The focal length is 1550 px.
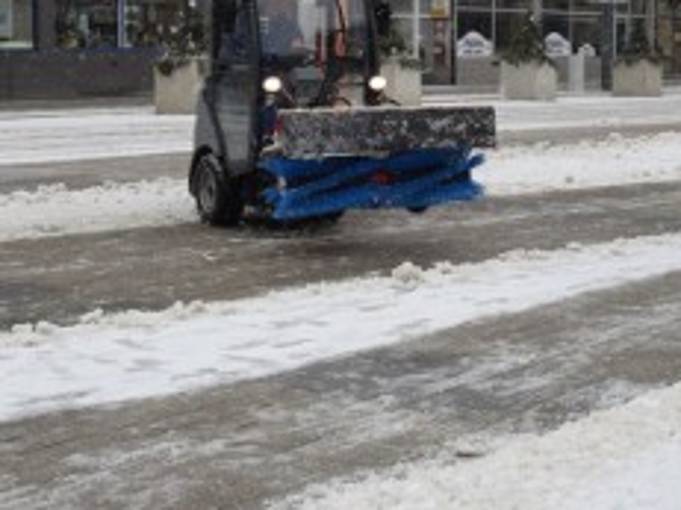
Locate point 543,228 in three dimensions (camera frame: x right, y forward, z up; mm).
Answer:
(1742, 13215, 227)

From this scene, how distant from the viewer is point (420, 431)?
6.45 meters

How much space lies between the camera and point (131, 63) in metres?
41.9

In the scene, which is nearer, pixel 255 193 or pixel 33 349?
pixel 33 349

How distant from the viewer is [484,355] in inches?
315

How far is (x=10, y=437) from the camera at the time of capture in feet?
20.8

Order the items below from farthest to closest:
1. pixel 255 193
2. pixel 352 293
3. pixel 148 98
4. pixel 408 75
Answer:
pixel 148 98 > pixel 408 75 > pixel 255 193 > pixel 352 293

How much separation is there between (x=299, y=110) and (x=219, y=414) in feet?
17.3

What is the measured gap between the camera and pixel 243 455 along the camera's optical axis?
6.11 meters

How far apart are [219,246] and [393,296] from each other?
101 inches

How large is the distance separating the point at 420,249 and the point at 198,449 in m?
5.94

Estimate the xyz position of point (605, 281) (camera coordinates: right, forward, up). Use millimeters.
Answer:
(1778, 10339, -178)

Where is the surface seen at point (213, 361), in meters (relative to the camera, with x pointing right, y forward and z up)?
(-0.63, 7.82, -0.52)

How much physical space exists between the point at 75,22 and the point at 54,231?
29530mm

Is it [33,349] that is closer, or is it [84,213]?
[33,349]

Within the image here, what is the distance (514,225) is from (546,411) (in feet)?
22.0

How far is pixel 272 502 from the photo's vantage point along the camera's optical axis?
5492 mm

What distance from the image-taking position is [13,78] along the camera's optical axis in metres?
39.1

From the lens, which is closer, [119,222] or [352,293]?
[352,293]

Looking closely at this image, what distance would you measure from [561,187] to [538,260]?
562cm

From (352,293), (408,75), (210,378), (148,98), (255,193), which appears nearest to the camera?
(210,378)

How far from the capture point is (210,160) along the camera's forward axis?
43.0 ft

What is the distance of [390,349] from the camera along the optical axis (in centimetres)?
815
